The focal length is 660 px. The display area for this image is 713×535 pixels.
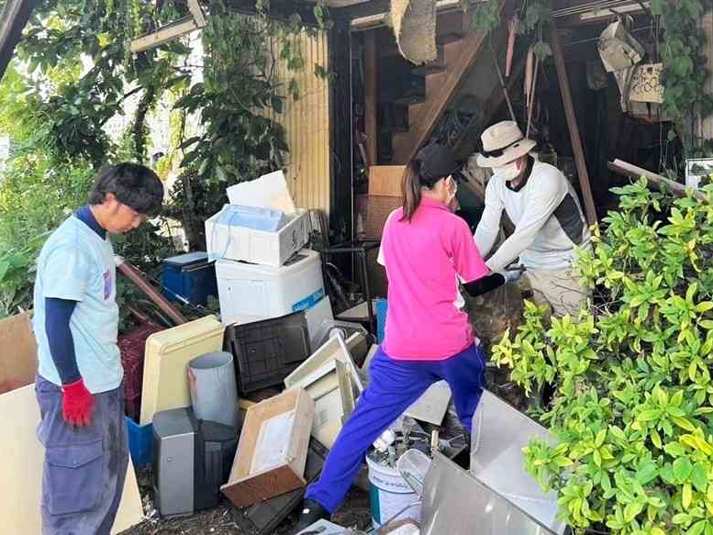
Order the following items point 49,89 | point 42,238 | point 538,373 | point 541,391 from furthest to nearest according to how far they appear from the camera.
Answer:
point 49,89 → point 42,238 → point 541,391 → point 538,373

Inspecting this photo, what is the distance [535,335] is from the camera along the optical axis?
84.4 inches

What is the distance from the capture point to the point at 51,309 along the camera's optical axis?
8.52 feet

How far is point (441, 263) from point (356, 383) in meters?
1.31

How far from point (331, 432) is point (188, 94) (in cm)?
391

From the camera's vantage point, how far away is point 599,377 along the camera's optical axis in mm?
1901

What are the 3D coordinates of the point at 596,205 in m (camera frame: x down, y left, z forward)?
(-0.68, -2.59, 7.16)

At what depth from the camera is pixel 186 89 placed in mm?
6740

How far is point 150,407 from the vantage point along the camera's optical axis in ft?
13.7

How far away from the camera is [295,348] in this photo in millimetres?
4861

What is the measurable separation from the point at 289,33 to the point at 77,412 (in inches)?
176

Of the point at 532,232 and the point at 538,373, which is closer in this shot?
the point at 538,373

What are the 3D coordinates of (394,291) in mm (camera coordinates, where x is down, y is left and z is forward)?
(119, -187, 3296)

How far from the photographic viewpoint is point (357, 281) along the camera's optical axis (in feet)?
22.1

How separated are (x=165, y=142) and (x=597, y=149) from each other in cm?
542

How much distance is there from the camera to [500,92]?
245 inches

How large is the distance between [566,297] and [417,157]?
1.36 m

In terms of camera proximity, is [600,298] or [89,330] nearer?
[600,298]

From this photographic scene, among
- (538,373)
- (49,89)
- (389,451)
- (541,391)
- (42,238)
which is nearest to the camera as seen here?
(538,373)

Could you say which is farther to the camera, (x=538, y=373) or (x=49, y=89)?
(x=49, y=89)

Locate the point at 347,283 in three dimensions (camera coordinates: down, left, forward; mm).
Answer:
(155, 91, 6575)

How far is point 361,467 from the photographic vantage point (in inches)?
148

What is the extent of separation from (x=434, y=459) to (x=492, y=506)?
374mm
